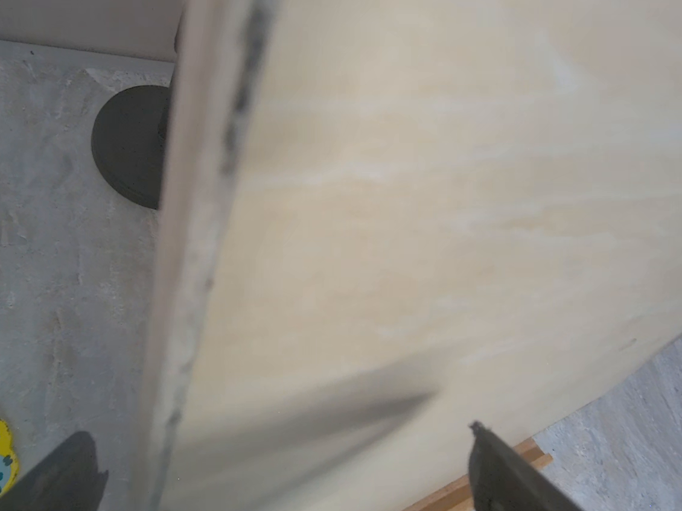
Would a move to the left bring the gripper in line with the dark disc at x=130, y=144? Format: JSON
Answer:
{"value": true}
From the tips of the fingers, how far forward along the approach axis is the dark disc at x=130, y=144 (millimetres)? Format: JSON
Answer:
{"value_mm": 259}
